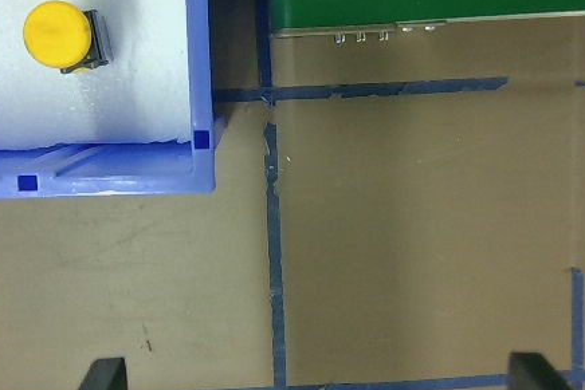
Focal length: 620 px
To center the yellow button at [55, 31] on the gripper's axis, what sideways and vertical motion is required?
Left 0.135 m and up 0.101 m.
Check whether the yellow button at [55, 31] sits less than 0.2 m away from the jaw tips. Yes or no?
No.
